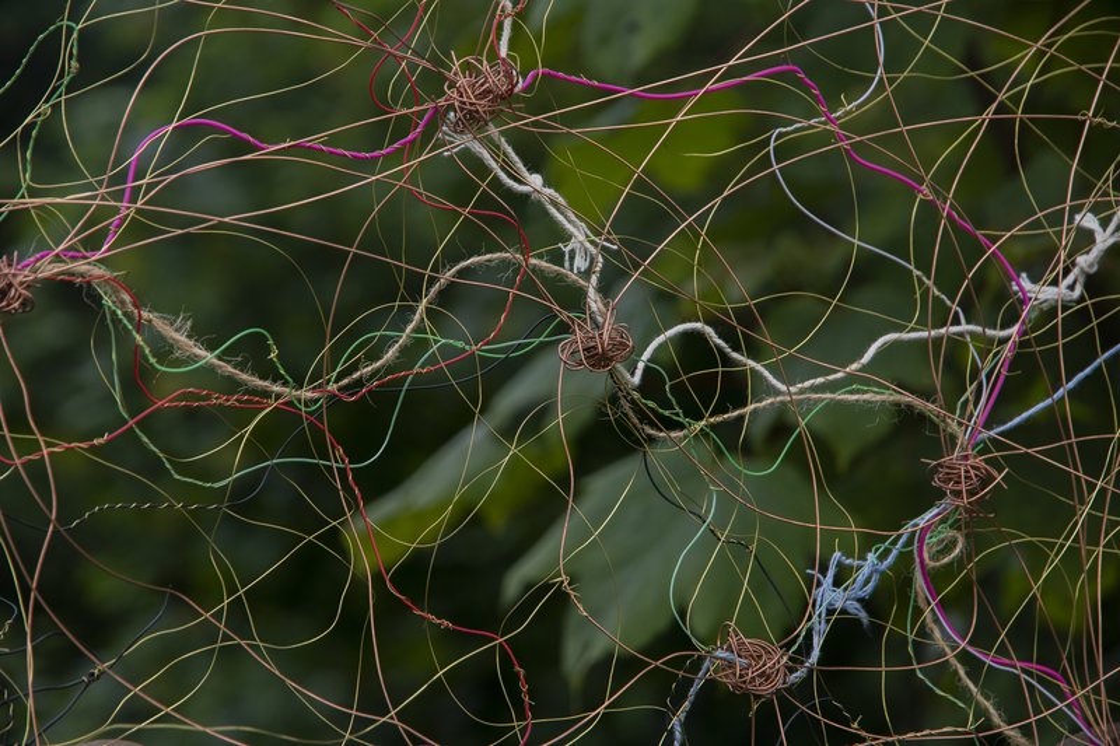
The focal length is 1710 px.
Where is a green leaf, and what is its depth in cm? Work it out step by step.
Pixel: (679, 549)
Endpoints: (503, 591), (842, 521)
Size in pixels = sqrt((842 - 503)^2 + (591 - 521)^2) = 346 px
Physical size: about 18.6 cm
Depth = focal length * physical size / size in pixels = 1710 * 18.6 / 346 = 91.9 cm
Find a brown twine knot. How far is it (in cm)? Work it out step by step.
Pixel: (751, 665)
Endpoints: (720, 650), (787, 679)
Size in pixels = sqrt((787 - 720)^2 + (679 - 650)^2) = 73 px
Physical size: about 2.9 cm
Depth = focal length * physical size / size in pixels = 1710 * 2.9 / 73 = 67.9 cm
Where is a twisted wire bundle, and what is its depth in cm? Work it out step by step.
Pixel: (476, 93)
Endpoints: (445, 125), (507, 60)
Size in pixels = sqrt((507 - 445)^2 + (125 - 60)^2) = 90 px
Physical size: about 3.4 cm
Depth = focal length * physical size / size in pixels = 1710 * 3.4 / 90 = 64.6 cm
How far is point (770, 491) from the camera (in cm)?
93.1
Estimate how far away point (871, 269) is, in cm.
100.6
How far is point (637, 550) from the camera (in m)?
0.936
